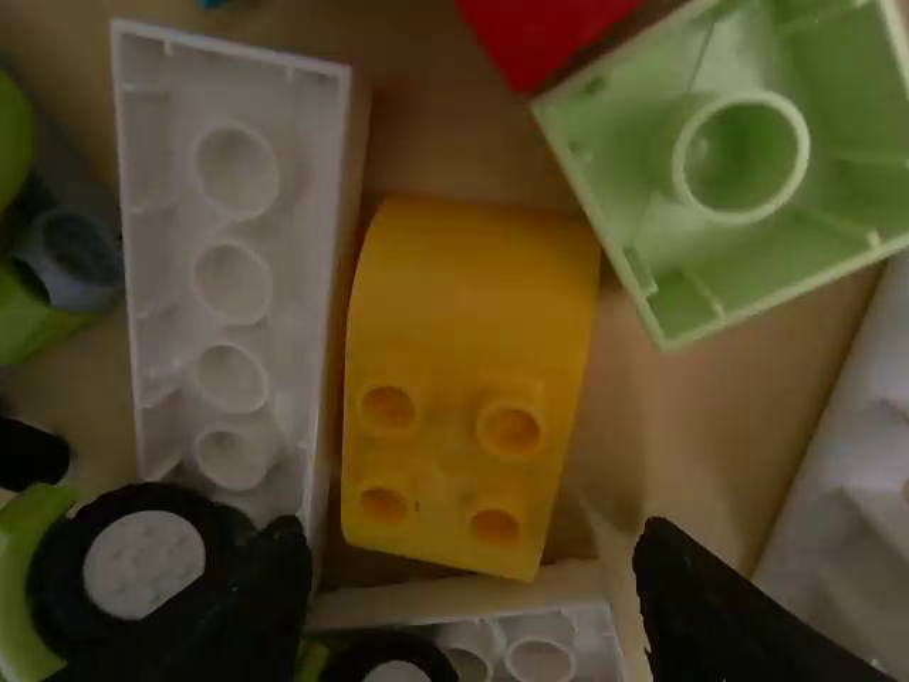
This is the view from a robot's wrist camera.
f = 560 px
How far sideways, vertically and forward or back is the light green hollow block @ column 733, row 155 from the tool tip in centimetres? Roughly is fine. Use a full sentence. The end effector reaches the light green hollow block @ column 733, row 155 with its fingertips after moving 3 cm right, 6 cm up and 0 cm back.
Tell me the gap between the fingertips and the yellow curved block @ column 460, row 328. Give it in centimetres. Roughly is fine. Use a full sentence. The yellow curved block @ column 460, row 328 is located 4 cm from the end effector's fingertips.
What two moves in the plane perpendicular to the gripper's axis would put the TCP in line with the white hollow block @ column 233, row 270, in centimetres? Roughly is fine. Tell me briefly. Move 3 cm left and 5 cm up.
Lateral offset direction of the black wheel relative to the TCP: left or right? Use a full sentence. The lateral correction needed for the black wheel is to the left.
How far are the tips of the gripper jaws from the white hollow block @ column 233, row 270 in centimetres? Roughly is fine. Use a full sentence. From the end effector fingertips to the white hollow block @ column 233, row 270 it is 6 cm.
